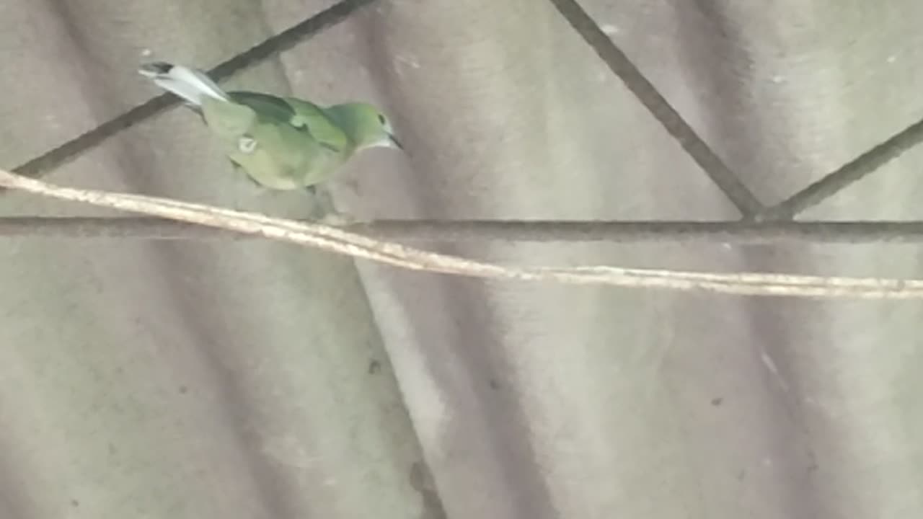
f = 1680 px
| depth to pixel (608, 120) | 969 mm |
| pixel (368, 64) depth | 960 mm |
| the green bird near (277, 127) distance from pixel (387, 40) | 203 mm |
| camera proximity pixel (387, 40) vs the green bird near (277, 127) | The green bird near (277, 127) |
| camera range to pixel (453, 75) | 920 mm |
